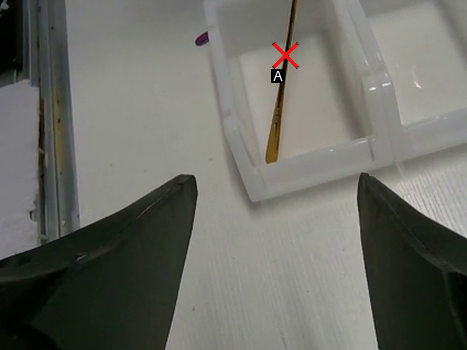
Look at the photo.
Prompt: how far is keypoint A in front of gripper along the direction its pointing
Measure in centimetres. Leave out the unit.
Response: 23.8

